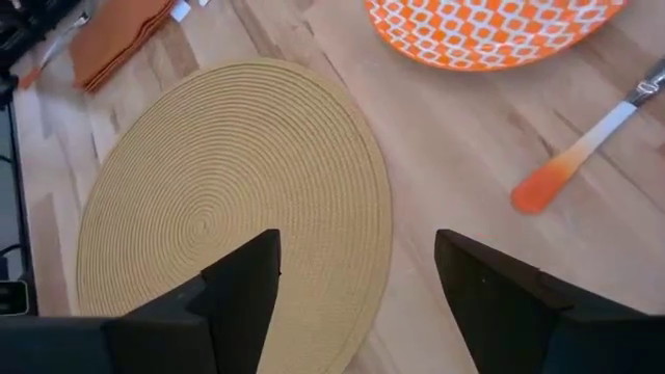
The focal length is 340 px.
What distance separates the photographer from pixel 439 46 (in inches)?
10.98

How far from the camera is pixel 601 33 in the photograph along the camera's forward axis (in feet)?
0.807

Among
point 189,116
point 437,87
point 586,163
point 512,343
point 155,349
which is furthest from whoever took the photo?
point 189,116

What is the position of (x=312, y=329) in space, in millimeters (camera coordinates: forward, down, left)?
(269, 113, 15)

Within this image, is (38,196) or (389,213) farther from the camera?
(38,196)

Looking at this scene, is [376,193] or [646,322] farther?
[376,193]

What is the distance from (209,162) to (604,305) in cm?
34.6

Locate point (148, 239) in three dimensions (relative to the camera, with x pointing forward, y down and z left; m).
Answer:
(0.358, 0.055, 0.195)

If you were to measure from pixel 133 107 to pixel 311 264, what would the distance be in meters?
0.322

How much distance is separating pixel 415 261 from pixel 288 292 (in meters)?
0.109

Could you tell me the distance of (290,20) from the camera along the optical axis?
0.365 metres

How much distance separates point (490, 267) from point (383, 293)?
0.190m

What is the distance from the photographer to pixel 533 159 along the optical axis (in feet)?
0.794

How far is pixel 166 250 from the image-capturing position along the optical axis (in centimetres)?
34.4

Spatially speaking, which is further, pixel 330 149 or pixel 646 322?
pixel 330 149

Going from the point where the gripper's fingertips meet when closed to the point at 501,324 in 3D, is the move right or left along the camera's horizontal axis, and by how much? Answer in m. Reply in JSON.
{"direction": "right", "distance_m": 0.027}

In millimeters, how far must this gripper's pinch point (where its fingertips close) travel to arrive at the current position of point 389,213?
165

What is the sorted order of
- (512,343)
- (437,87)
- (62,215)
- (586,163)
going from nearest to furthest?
(512,343) < (586,163) < (437,87) < (62,215)

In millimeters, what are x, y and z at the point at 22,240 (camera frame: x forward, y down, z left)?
(438, 69, 405)

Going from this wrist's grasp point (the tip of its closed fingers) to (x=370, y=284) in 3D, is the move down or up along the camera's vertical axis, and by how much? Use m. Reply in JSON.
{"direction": "down", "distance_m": 0.056}

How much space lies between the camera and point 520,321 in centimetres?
6.7

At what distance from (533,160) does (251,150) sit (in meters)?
0.245

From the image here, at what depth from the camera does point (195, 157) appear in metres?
0.362

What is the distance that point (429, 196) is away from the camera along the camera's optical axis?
10.35 inches

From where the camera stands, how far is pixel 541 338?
6.2cm

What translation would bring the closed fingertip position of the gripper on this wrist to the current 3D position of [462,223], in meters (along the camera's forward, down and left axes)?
(0.140, 0.008, -0.087)

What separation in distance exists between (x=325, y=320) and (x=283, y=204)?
107mm
